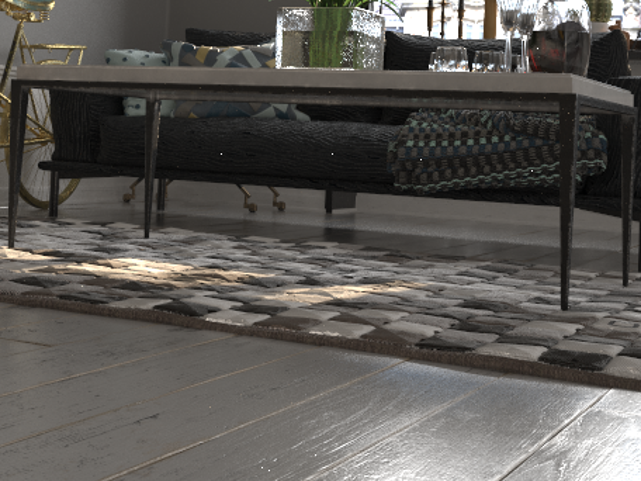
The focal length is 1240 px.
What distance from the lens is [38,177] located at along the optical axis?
545 centimetres

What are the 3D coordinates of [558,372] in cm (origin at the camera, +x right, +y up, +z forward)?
(36, -19, 200)

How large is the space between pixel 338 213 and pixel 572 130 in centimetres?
346

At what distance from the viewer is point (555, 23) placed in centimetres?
315

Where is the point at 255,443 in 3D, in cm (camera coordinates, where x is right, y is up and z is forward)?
(-8, -23, 145)

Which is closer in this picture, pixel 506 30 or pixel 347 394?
pixel 347 394

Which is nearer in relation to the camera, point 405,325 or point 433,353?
point 433,353

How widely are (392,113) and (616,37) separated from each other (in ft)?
2.76

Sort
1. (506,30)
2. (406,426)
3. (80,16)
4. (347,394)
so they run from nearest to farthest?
1. (406,426)
2. (347,394)
3. (506,30)
4. (80,16)

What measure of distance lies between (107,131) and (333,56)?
1638 millimetres

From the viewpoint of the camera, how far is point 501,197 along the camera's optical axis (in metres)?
4.01

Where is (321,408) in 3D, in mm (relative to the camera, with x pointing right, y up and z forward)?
(-2, -213, 1663)

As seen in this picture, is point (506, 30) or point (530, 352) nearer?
point (530, 352)

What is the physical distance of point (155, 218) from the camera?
498 centimetres

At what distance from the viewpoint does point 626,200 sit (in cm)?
330

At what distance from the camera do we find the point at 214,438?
1473 millimetres

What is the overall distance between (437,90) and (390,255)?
105cm

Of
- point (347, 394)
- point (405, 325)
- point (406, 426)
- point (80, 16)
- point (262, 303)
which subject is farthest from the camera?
point (80, 16)

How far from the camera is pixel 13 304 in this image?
94.5 inches

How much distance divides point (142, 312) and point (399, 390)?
25.3 inches

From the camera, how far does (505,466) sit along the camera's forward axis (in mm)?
1439

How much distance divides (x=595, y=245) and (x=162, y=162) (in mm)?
1658

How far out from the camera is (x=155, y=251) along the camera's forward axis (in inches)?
136
